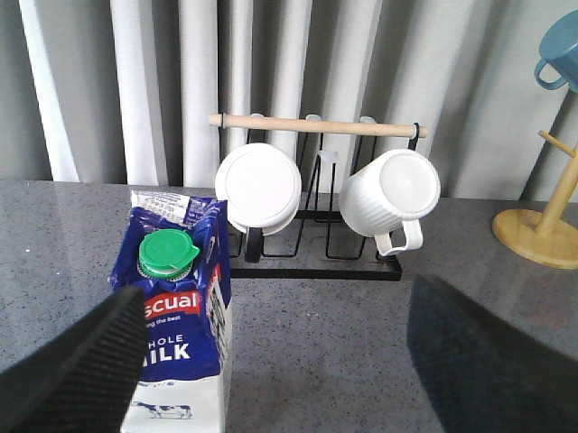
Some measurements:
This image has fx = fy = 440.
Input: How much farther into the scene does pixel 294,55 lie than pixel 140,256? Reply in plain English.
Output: by 321 mm
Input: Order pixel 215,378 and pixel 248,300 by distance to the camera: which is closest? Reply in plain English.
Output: Pixel 215,378, by the look of it.
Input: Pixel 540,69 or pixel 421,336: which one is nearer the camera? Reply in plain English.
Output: It's pixel 421,336.
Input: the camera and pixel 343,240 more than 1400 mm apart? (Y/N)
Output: N
